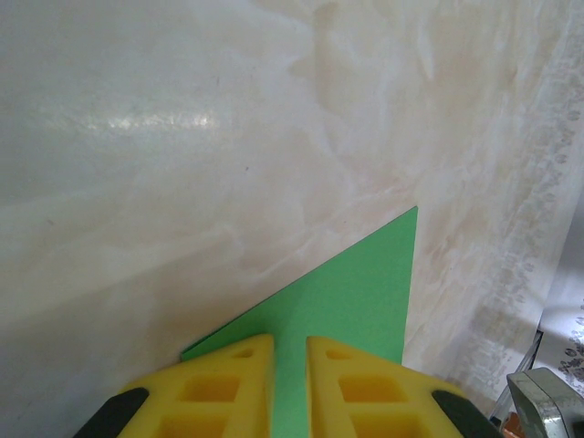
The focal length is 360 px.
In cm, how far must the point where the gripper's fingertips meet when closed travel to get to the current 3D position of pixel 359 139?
6.0

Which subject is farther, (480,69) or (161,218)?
(480,69)

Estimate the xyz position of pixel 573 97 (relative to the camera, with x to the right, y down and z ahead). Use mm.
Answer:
(220, -96, 272)

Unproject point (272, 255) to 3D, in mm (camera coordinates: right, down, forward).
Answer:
(-3, 8, 86)

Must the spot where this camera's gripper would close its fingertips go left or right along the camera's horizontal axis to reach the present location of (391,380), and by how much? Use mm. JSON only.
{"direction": "right", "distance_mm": 20}

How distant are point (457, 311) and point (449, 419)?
0.171 m

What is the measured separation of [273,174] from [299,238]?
0.065 feet

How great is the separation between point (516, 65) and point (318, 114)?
139 millimetres

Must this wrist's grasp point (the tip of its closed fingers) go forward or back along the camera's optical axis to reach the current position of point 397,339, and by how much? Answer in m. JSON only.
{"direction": "forward", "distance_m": 0.059}

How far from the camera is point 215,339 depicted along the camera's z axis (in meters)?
0.080

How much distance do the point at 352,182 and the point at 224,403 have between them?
6.5cm

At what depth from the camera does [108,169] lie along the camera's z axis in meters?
0.055

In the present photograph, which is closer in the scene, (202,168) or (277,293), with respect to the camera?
(202,168)

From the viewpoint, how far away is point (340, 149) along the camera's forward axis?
9.3cm

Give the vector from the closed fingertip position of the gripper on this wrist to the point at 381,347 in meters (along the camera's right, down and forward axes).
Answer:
(0.038, 0.016, 0.049)

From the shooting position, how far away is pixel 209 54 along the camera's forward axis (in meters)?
0.061

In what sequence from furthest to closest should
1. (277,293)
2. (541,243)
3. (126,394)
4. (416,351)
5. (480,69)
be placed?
(541,243)
(416,351)
(480,69)
(277,293)
(126,394)

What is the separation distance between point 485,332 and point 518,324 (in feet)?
0.485

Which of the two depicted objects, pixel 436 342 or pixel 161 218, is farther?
pixel 436 342

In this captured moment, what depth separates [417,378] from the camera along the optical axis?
6.9 centimetres

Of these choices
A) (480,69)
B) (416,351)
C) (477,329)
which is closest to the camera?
(480,69)

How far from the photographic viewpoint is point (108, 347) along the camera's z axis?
0.207 feet

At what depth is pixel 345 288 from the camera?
11.2 centimetres

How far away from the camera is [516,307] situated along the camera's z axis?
34.8 cm

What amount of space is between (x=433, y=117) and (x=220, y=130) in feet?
0.287

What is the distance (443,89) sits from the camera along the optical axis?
12.3 centimetres

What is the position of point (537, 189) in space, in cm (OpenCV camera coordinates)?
(19.2, -2.5, 27.2)
